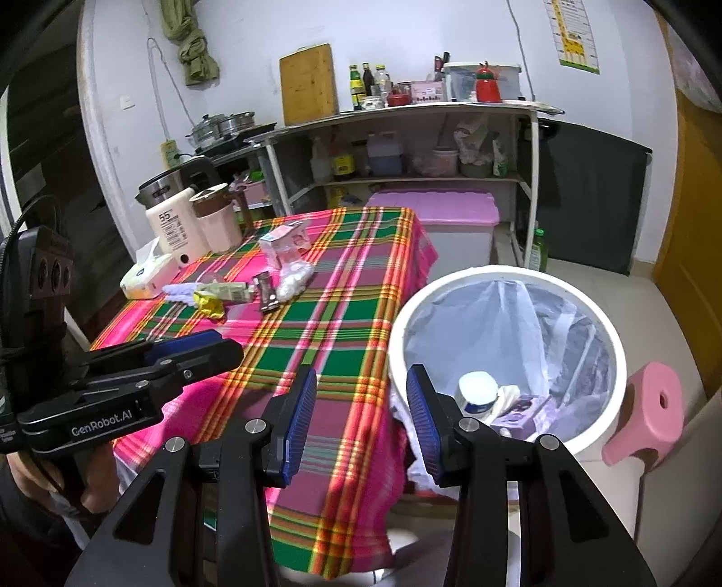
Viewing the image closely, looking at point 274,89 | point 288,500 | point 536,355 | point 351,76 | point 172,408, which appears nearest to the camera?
point 288,500

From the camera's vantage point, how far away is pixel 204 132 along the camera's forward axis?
46.32 inches

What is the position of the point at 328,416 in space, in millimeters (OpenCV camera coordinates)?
(-24, 91, 212)

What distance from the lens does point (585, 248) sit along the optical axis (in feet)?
3.211

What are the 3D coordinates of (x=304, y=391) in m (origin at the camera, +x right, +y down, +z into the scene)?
(-0.020, 0.033, 0.099)

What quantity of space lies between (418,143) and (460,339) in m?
1.160

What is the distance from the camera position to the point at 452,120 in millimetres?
1032

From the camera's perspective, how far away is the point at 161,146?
1041 millimetres

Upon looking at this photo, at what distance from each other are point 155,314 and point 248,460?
473mm

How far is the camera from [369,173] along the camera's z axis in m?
1.228

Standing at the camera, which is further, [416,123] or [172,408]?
[416,123]

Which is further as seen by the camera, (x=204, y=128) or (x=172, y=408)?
(x=204, y=128)

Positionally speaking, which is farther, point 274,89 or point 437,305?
point 274,89

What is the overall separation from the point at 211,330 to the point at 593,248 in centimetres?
148.1

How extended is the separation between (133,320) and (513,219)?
153.1 centimetres

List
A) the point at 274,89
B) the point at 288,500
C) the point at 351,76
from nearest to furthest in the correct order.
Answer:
1. the point at 288,500
2. the point at 351,76
3. the point at 274,89

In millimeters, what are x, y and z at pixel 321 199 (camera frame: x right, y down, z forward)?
(-194, -552, 1388)

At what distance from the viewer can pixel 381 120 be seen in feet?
3.576

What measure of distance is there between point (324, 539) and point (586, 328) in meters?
0.322

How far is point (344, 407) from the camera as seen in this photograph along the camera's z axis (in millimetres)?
217

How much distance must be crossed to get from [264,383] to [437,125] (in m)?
1.318

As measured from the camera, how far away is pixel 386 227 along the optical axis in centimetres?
46.6

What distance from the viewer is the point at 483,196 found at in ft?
3.300
